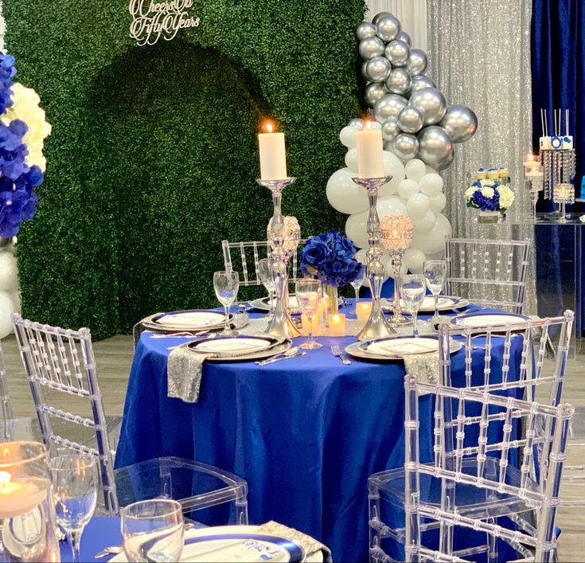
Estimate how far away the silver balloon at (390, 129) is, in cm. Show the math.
Endpoints: (390, 117), (390, 142)
Physical size ≈ 16.6 cm
Size in the image = 142 − 117 = 25 px
Focal length ≈ 910 px
Depth = focal length × physical size ÷ size in the image = 910 × 16.6 ÷ 25 = 604.2 cm
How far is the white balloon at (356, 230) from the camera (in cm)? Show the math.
Endpoints: (360, 212), (361, 248)
Physical size ≈ 24.3 cm
Size in the image = √((361 − 360)² + (248 − 212)²) = 36 px
Depth = focal length × physical size ÷ size in the image = 910 × 24.3 ÷ 36 = 614.2 cm
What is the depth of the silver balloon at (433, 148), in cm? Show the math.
Endpoints: (437, 125), (437, 170)
Physical size ≈ 30.2 cm
Size in the image = 170 − 125 = 45 px
Depth = focal length × physical size ÷ size in the image = 910 × 30.2 ÷ 45 = 610.7 cm
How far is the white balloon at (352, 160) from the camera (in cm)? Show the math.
Endpoints: (354, 147), (355, 173)
Physical size ≈ 17.1 cm
Size in the image = √((355 − 354)² + (173 − 147)²) = 26 px
Depth = focal length × physical size ÷ size in the image = 910 × 17.1 ÷ 26 = 598.5 cm
